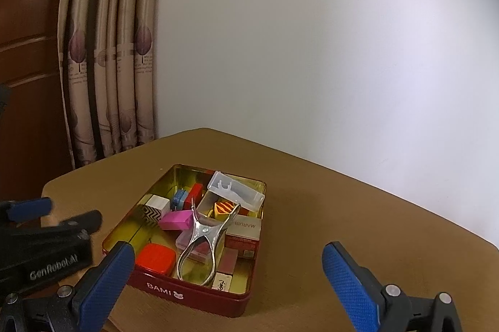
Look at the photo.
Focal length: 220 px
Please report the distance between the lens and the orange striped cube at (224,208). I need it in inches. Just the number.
13

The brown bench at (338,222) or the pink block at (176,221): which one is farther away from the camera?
brown bench

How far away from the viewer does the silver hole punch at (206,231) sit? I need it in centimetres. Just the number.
26

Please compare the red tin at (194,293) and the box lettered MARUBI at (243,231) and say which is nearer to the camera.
red tin

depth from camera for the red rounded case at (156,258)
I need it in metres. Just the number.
0.25

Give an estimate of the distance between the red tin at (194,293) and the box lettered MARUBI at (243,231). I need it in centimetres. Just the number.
10

